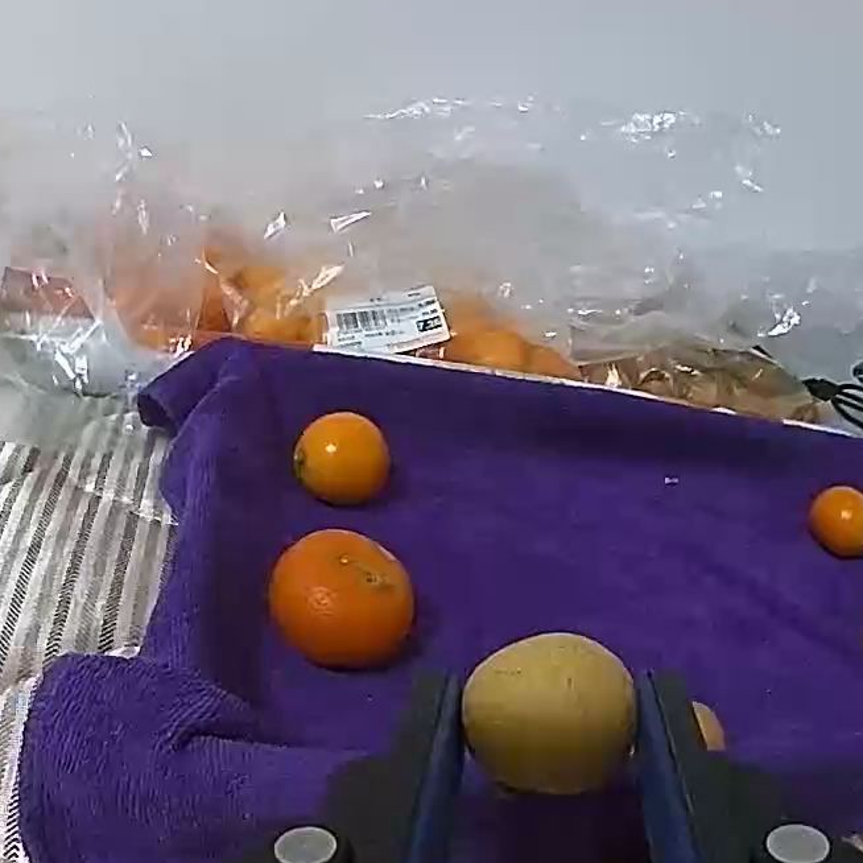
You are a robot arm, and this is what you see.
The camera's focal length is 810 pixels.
**Is the large orange seen at (335, 591) or is the yellow-brown round fruit seen at (548, 703) the farther one from the camera?**
The large orange lies farther out.

**How broad is the large orange seen at (335, 591)?**
roughly 4.0cm

**Compute the depth of the purple cloth in camera coordinates.**
Around 33.9cm.

